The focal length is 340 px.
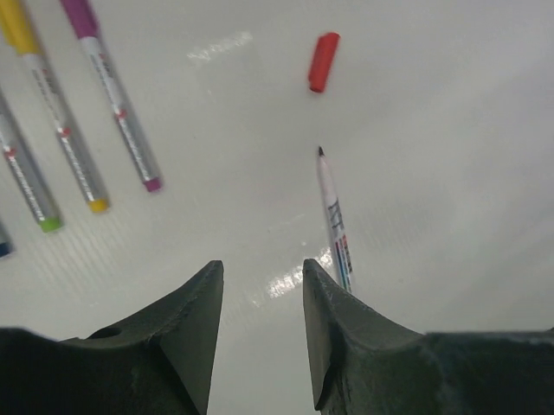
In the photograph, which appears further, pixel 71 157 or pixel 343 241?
pixel 343 241

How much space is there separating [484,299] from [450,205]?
9.5 cm

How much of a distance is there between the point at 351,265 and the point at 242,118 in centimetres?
13.8

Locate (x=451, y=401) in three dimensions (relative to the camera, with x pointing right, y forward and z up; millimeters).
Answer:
(18, 34, -20)

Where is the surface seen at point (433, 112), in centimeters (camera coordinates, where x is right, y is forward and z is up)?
(12.3, 27.1, 7.9)

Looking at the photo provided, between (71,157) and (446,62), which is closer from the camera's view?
(71,157)

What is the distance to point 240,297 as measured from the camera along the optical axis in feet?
0.806

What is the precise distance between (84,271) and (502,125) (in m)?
0.348

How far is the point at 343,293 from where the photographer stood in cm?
10.0

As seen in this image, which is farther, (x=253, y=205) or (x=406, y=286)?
(x=406, y=286)

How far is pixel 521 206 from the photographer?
0.302 m

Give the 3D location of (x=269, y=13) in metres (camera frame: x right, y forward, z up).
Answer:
(-0.008, 0.233, 0.138)

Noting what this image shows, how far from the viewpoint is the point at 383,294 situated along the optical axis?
27.5 cm

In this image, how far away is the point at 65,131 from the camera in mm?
204

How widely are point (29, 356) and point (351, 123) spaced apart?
0.814 feet

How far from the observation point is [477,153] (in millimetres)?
285

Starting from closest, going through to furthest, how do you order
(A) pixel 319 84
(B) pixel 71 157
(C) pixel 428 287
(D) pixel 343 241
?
(B) pixel 71 157
(A) pixel 319 84
(D) pixel 343 241
(C) pixel 428 287

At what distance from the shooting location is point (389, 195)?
268 millimetres

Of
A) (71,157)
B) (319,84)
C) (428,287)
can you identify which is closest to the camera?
(71,157)

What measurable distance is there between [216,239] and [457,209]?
0.664 feet

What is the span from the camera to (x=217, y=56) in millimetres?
228

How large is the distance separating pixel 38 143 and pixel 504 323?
40.0 cm

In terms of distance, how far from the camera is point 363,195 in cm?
26.3
